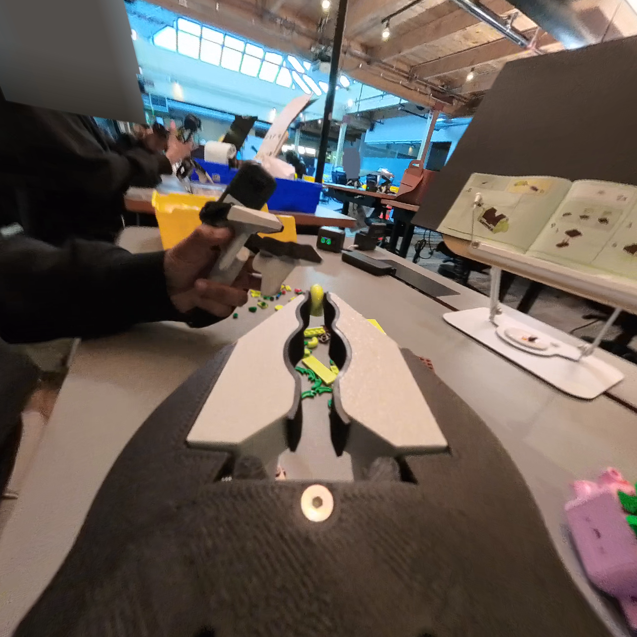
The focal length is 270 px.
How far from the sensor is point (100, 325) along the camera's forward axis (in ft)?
0.974

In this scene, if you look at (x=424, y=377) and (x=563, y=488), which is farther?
(x=563, y=488)

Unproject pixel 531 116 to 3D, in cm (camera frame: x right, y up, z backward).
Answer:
(31.4, 29.8, -39.4)

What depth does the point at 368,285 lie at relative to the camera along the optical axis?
1.943 ft

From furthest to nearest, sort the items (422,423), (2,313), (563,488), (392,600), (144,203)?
(144,203) > (2,313) > (563,488) > (422,423) > (392,600)

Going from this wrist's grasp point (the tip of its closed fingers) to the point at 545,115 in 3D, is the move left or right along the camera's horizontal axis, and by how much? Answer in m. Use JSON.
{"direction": "right", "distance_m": 0.323}

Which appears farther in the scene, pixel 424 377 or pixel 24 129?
pixel 24 129

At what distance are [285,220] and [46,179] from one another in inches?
30.22

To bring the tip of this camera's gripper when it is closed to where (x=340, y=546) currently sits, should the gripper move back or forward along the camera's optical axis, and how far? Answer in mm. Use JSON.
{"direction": "back", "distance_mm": 108}

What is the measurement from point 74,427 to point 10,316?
0.159 metres

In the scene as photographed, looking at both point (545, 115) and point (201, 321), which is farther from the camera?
point (545, 115)

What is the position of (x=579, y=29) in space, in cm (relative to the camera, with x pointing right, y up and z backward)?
(281.1, 311.4, -287.9)

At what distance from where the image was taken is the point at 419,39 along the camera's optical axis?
4774mm

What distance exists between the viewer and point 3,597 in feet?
0.415

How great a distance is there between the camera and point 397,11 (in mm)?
4316

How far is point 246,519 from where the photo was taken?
0.048m

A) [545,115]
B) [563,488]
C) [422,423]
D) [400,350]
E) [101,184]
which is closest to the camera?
[422,423]

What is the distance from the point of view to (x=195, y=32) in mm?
4963

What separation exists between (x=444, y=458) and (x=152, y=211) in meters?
0.889

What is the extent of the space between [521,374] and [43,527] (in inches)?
19.23

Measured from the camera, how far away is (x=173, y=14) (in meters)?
4.334

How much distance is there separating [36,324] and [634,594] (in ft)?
1.671

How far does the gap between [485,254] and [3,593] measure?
0.521 m

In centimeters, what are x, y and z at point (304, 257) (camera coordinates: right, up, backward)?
(-1.3, 5.6, -24.9)

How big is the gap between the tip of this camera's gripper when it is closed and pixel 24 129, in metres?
1.101

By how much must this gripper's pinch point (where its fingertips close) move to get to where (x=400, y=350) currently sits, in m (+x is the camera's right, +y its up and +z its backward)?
(0.029, -0.026, 0.060)

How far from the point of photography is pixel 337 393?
0.077 m
